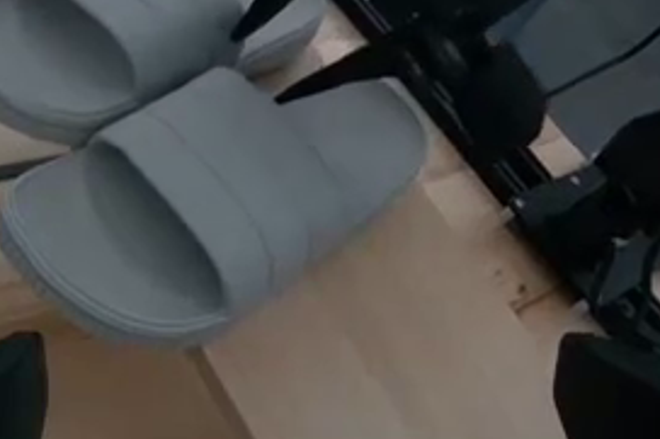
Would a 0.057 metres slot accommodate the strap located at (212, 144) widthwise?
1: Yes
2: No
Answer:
2
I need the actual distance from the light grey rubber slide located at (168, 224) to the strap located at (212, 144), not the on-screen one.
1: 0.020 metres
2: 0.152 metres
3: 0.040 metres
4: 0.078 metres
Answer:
3
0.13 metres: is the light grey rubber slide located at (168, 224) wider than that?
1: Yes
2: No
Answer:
2
